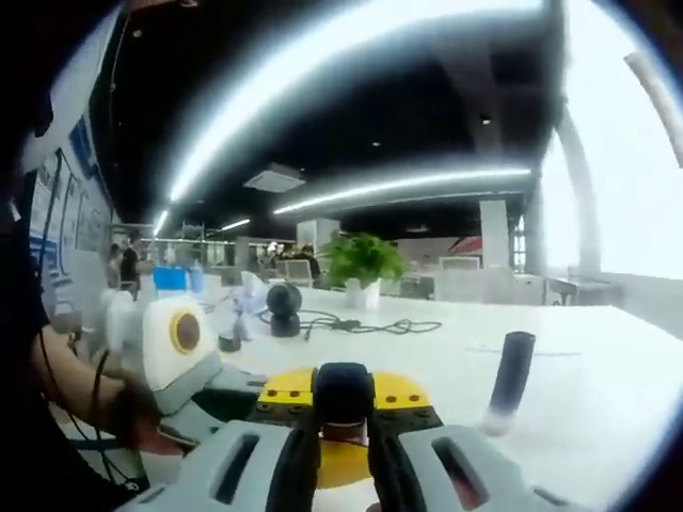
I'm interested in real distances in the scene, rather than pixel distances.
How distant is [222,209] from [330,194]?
2717mm

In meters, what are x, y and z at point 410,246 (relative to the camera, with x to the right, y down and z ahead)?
(1.405, -0.417, 5.365)

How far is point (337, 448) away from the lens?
0.085 m

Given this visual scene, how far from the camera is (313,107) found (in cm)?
208.8

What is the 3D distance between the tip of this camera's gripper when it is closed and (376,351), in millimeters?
372

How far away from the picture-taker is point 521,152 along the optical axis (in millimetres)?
2510

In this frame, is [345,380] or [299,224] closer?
[345,380]

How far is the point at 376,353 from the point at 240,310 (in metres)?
0.525

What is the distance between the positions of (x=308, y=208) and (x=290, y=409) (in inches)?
206.38

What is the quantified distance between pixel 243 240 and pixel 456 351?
207.34 inches

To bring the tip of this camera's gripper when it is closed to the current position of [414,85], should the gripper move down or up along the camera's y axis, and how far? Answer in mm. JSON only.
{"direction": "up", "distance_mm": 1876}

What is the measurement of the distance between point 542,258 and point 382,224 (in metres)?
3.856

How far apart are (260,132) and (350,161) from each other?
153.6cm

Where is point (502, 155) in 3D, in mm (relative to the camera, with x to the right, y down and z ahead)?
(2405, -1752, 2740)

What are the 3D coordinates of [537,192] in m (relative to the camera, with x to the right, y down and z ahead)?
(3.626, -1.406, 3.168)

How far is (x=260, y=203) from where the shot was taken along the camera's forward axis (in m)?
4.875

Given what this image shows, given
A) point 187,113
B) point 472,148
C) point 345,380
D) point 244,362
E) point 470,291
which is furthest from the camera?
point 472,148

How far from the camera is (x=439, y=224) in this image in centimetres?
511.9

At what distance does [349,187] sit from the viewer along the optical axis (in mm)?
4351

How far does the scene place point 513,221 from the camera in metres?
4.496

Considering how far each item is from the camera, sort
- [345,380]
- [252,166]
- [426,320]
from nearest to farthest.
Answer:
[345,380] < [426,320] < [252,166]

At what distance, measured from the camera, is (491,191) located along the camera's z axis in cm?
418.5

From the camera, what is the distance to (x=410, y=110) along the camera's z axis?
213.5cm

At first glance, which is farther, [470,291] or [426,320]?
[470,291]

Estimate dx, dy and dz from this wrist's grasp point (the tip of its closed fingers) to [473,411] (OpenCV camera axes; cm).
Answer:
(14.6, 13.7, 9.0)

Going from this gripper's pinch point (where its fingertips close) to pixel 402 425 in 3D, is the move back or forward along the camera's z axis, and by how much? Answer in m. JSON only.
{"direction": "back", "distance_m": 0.070}

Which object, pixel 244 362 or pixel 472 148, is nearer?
pixel 244 362
